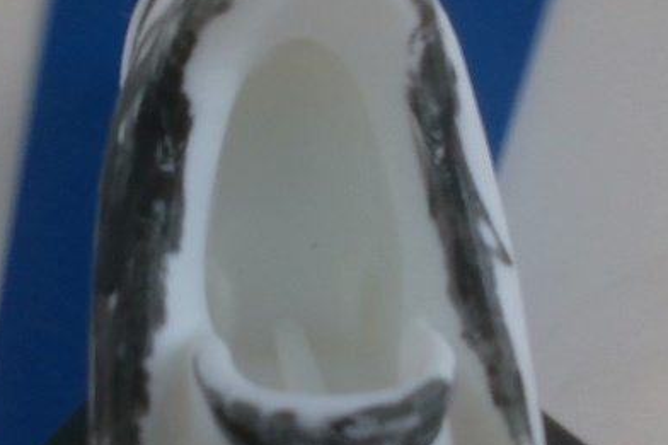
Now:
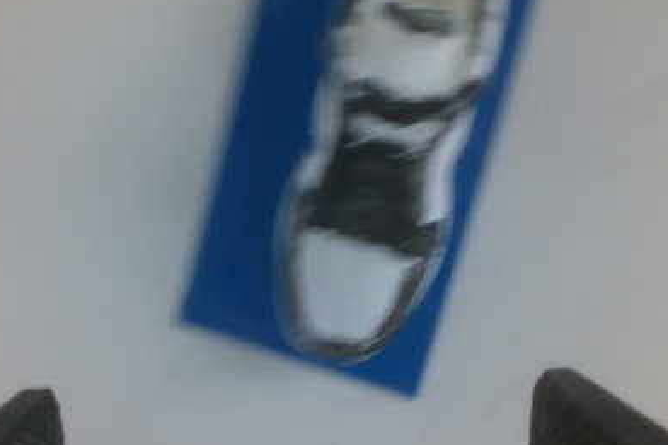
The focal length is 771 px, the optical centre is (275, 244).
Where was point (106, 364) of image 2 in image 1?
out of view
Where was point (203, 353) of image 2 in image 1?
out of view
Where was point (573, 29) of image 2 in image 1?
[564, 146]
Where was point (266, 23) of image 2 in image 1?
[64, 129]
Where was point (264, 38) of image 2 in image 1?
[63, 155]
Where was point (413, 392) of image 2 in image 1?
out of view
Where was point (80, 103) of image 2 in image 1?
out of view
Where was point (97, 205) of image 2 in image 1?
out of view
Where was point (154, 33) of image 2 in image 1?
out of view
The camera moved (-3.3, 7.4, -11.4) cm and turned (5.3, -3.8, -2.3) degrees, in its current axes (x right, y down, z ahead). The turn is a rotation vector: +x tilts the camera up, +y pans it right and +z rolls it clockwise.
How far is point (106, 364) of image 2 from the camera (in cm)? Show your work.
Same point in image 1: out of view, so can't triangulate
Depth by eye ≈ 30.6 cm
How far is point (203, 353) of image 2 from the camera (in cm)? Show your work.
Same point in image 1: out of view, so can't triangulate
Depth by eye ≈ 30.3 cm
